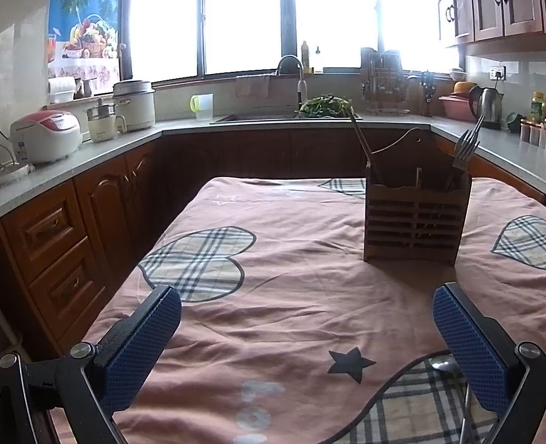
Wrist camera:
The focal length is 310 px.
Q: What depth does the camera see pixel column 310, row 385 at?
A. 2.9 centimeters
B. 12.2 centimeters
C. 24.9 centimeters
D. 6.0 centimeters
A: C.
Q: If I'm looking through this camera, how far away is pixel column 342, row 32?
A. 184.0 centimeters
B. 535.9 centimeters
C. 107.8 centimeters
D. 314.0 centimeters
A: A.
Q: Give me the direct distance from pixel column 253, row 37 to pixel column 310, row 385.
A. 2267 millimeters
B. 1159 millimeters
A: A.
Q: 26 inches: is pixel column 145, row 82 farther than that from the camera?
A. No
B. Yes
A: B.
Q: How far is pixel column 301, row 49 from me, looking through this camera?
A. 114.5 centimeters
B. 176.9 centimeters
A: B.
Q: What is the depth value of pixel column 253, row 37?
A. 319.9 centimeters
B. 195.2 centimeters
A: B.
